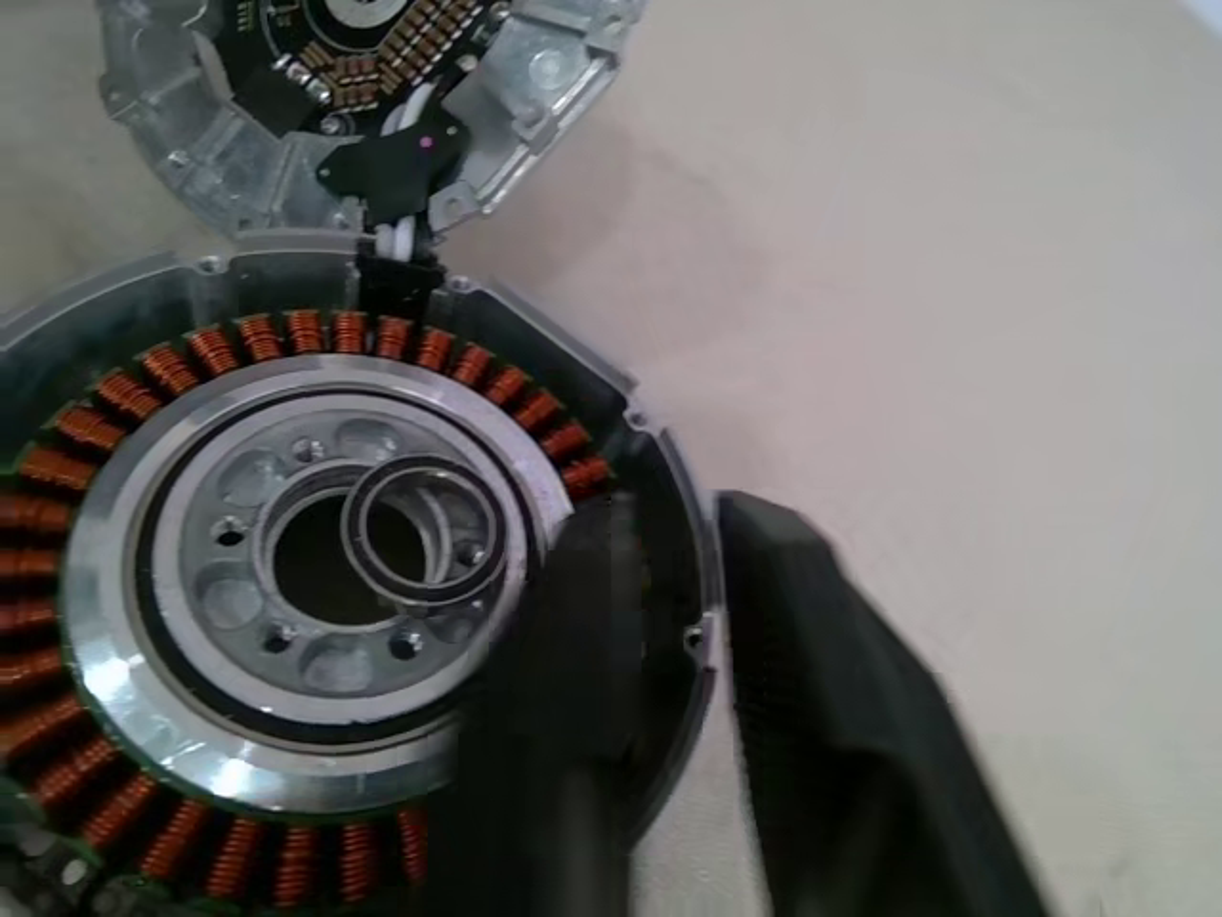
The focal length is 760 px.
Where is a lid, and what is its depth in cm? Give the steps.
Position in the image: (388, 119)
Edge pixels: (130, 129), (566, 129)
Size in pixels = 566 - 130 = 436 px
Physical size: about 6.3 cm
Depth = focal length * physical size / size in pixels = 760 * 6.3 / 436 = 11.0 cm
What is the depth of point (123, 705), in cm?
8.0
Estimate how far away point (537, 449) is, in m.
0.10
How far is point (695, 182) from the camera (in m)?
0.17
